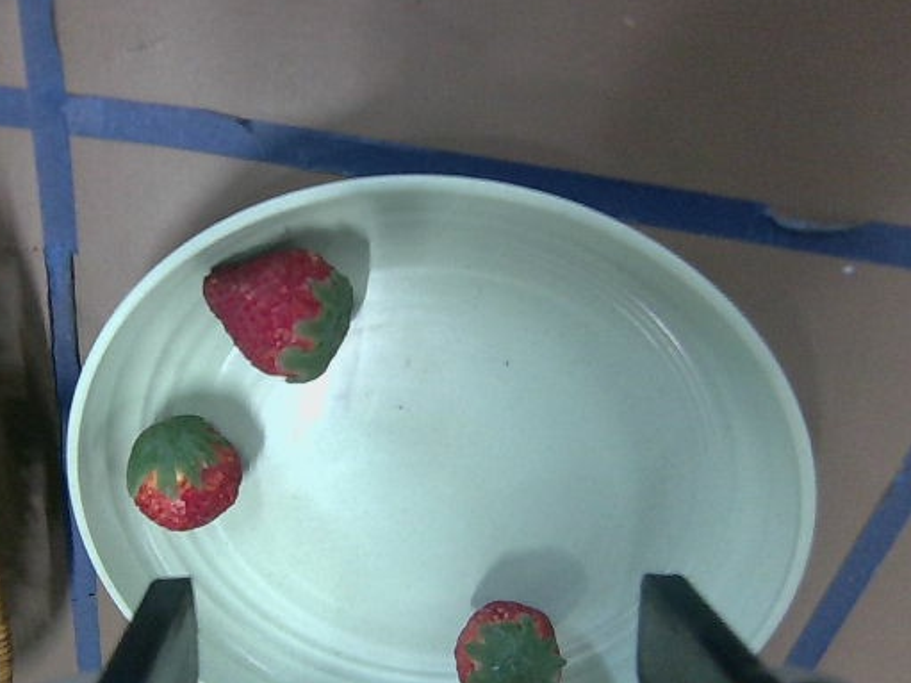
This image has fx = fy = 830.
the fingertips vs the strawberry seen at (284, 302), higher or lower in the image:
lower
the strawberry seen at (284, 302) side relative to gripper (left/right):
left
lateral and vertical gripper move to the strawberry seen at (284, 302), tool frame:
2.9 centimetres to the left, 5.3 centimetres up
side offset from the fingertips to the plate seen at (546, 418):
3.8 centimetres to the right
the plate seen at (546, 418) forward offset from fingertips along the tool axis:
6.9 centimetres
